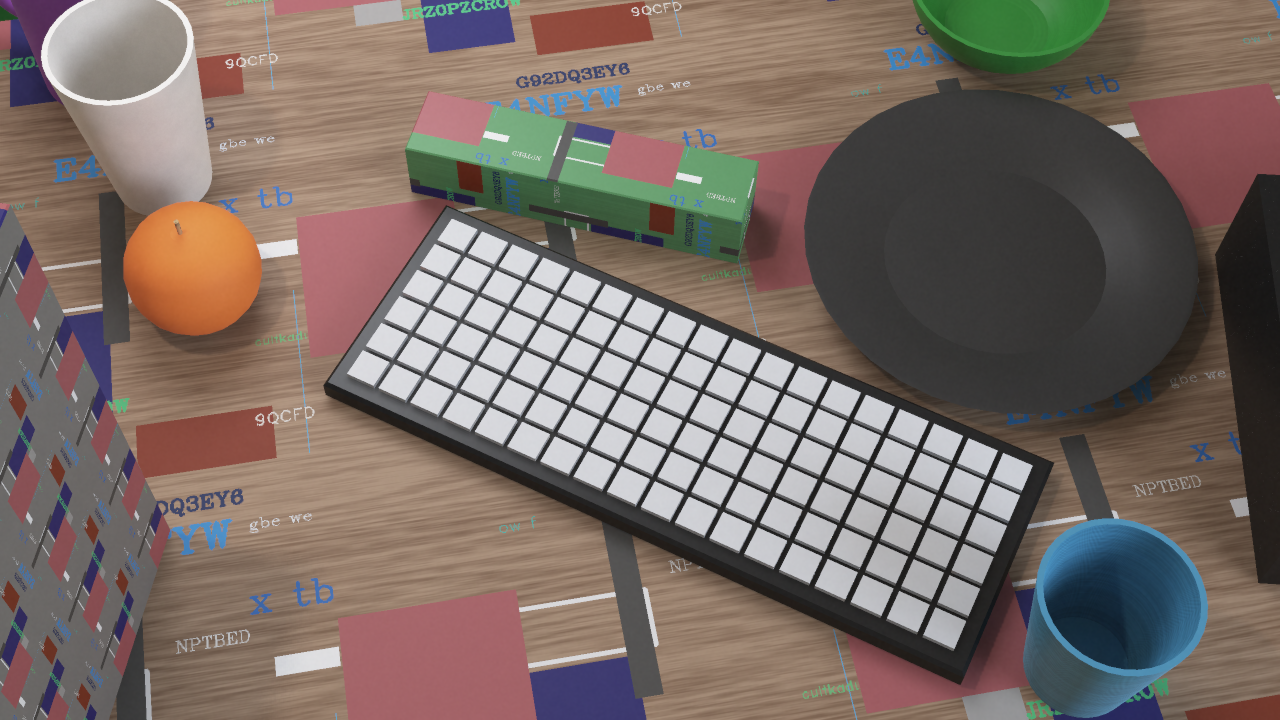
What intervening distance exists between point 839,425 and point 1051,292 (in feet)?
0.506

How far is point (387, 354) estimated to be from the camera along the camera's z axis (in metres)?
0.927

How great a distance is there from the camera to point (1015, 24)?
106.9cm

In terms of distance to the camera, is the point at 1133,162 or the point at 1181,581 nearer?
the point at 1181,581

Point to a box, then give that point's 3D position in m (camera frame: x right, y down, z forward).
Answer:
[582, 176], at (-0.031, -0.100, 0.959)

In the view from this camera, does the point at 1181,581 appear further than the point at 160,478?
No

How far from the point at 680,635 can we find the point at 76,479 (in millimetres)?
296

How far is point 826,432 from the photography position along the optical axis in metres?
0.908

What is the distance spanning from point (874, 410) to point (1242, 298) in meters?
0.208

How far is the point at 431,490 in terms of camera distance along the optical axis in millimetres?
906

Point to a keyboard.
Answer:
[698,439]

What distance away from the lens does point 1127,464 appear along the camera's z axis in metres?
0.920

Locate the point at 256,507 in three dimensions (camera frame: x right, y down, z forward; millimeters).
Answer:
(-195, 75, 899)

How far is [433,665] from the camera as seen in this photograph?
2.813 feet

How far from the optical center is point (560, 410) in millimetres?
912

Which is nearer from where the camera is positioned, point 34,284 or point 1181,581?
point 34,284

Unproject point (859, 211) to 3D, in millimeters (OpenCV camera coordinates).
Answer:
(123, -83, 988)

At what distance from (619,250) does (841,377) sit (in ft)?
0.485

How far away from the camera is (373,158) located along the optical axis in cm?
101.4
